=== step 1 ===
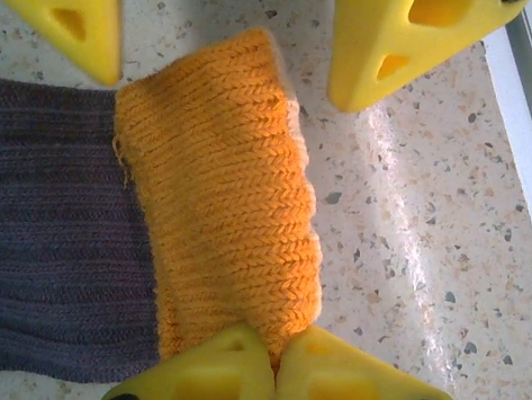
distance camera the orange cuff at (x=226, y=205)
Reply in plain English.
Around 8.8cm.

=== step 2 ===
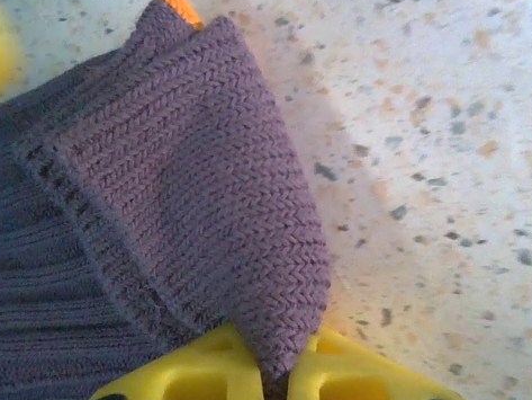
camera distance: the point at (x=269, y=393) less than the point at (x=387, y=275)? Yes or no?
Yes

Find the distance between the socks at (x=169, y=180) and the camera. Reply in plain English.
I'd estimate 8.8cm.

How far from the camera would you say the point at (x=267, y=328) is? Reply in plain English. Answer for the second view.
Depth: 7.6cm.

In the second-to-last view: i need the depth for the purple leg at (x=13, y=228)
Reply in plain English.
Looks like 11.4cm.

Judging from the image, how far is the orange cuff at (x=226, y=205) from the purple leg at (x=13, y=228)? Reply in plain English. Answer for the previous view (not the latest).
Around 6.4cm, point to point.

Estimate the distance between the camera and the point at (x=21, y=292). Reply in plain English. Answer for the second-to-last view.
Looks like 11.4cm.

